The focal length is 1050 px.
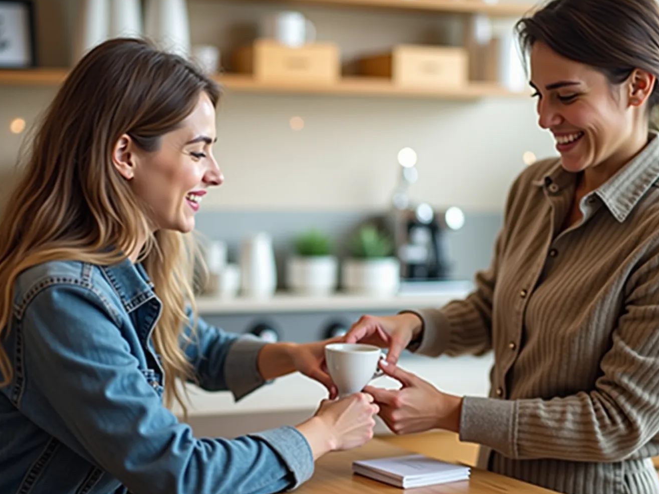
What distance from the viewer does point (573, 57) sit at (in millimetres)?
1753

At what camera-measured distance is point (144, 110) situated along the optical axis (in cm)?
157

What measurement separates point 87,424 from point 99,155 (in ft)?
1.33

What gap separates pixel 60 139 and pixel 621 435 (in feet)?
3.23

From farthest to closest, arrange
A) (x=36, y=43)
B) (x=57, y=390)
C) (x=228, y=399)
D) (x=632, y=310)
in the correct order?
(x=36, y=43), (x=228, y=399), (x=632, y=310), (x=57, y=390)

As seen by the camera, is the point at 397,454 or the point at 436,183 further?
the point at 436,183

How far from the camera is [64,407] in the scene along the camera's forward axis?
1395 mm

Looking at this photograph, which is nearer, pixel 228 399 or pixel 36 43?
pixel 228 399

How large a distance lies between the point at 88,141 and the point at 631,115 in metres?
0.91

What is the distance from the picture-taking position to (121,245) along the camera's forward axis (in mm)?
1559

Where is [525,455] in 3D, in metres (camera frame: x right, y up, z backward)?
(0.32, -0.34, -1.71)

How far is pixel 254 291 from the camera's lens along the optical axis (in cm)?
355

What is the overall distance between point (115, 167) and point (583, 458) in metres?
0.87

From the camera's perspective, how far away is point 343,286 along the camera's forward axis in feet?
12.7

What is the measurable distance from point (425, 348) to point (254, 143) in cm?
186

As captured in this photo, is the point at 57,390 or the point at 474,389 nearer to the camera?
the point at 57,390

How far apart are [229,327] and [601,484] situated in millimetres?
1814

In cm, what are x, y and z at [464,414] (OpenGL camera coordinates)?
(22, -27, -172)

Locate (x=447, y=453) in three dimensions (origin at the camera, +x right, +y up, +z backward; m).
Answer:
(0.29, -0.50, -2.53)

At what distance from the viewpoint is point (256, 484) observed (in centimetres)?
145

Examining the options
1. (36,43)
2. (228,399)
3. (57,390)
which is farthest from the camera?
(36,43)

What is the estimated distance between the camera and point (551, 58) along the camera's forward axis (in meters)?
1.79

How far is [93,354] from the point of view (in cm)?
139
